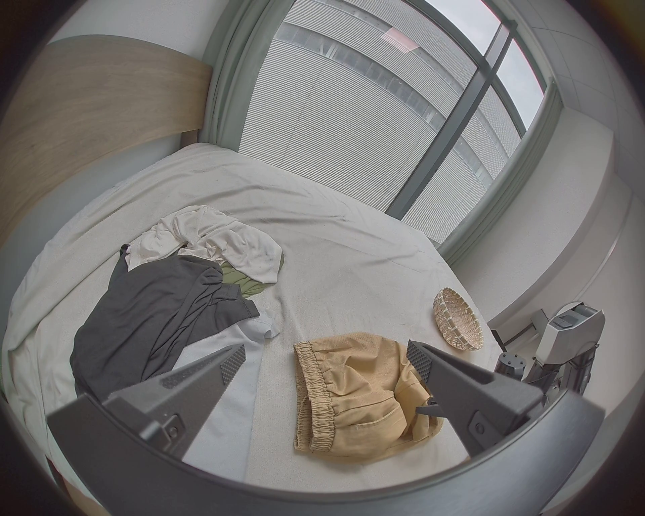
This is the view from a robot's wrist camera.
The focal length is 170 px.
Between the point at <464, 356> and the point at <405, 213>, the one that comes first in depth is the point at <464, 356>.
From the look of it, the point at <205, 312> is ten inches from the camera.
From the look of it, the point at <257, 121> is thirty-five inches from the camera.
The depth of the point at <196, 321> is nine inches.
The nearer to the camera, of the point at <199, 253> and the point at <416, 357>, is the point at <416, 357>.
Taking depth into account, the point at <464, 356> and the point at <416, 357> are twenty-seven inches apart.
